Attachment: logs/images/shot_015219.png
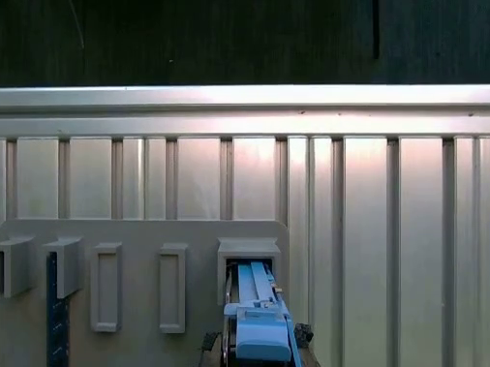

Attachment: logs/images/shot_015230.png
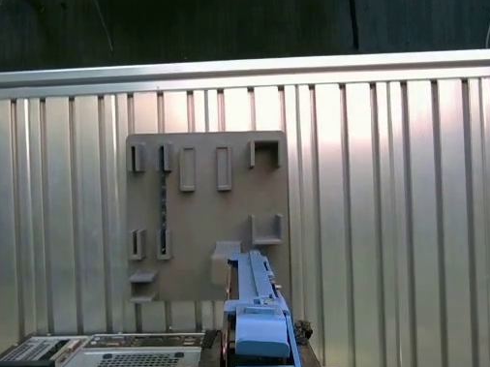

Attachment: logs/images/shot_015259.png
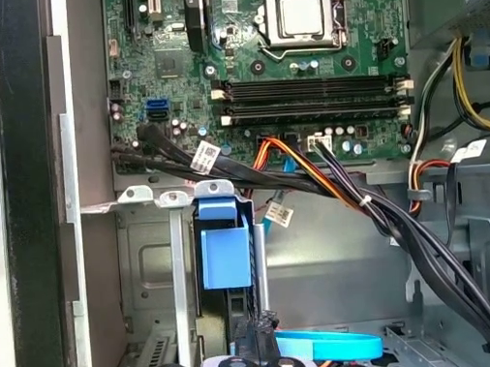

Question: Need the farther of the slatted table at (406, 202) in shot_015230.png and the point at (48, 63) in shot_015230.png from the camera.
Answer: The point at (48, 63) in shot_015230.png is further.

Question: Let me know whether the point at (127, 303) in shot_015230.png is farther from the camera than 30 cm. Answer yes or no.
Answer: Yes.

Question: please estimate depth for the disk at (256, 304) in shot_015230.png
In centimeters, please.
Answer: Its depth is about 15.6 cm.

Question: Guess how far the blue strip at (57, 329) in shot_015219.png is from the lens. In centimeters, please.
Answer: Around 25.1 cm.

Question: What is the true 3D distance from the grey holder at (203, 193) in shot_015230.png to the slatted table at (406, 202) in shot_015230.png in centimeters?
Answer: The distance is about 26.2 cm.

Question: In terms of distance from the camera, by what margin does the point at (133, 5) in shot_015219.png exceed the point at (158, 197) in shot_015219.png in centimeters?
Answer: Estimated 82.2 cm.

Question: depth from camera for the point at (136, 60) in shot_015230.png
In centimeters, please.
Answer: Roughly 132.3 cm from the viewpoint.

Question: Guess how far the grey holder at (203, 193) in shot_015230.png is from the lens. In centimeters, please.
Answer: It's roughly 48.8 cm from the lens.

